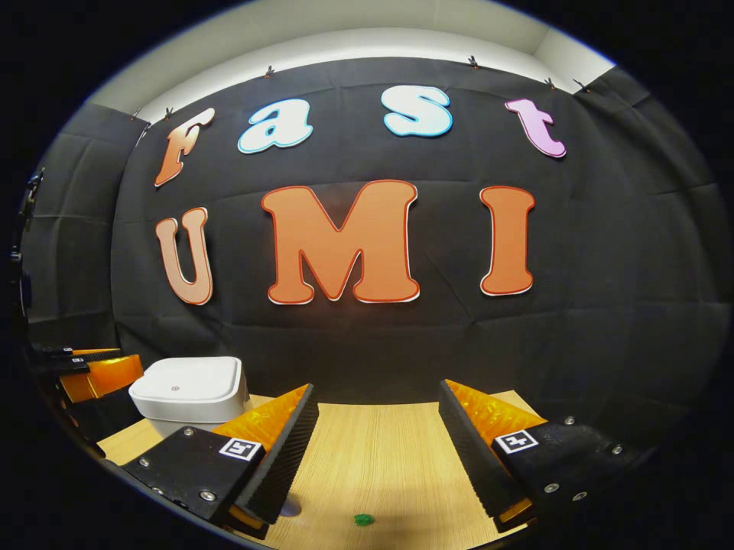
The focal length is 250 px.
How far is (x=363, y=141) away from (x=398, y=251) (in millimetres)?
315

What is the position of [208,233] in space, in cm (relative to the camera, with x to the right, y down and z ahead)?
(-42.0, -12.9, 55.6)

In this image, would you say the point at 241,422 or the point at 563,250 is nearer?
the point at 241,422

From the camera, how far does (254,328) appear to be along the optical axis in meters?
0.590

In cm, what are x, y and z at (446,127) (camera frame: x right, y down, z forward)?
(19.9, -42.6, 50.6)

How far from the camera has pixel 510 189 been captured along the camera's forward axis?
0.510 m

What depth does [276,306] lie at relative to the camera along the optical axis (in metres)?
0.573

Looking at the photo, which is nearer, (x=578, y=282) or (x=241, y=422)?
(x=241, y=422)

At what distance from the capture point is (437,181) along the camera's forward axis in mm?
517

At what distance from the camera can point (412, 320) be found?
1.849ft

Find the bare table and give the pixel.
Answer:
(375, 451)

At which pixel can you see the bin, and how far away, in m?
(187,389), 0.270 m

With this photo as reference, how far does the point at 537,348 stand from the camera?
1.867ft

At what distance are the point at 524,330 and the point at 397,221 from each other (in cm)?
46.7

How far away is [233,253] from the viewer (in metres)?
0.559

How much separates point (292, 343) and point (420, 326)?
0.321 m

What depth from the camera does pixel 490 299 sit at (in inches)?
21.65

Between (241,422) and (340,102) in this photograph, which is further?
(340,102)

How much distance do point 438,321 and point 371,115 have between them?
60.7 cm
